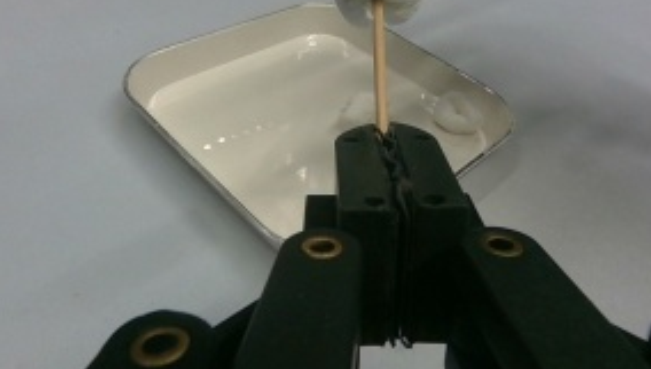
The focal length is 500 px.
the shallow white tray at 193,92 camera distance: 25.7 centimetres
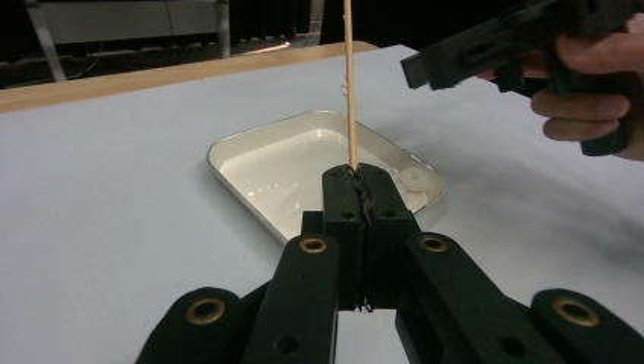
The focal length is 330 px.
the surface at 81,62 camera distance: 162.1 centimetres
